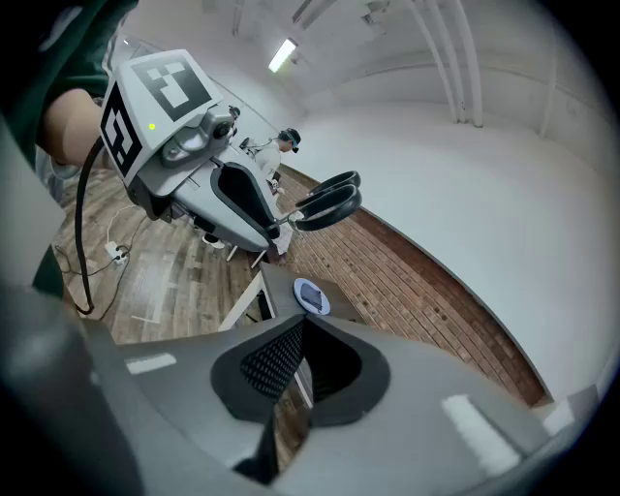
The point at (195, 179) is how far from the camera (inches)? 3.8 inches.
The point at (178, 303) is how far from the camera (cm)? 86.5 centimeters.
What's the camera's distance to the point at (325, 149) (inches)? 78.7 inches.
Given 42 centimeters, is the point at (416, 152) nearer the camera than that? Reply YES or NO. NO.
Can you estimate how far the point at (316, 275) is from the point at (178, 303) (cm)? 126.1 centimeters.
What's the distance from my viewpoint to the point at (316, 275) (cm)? 151.3 centimeters.
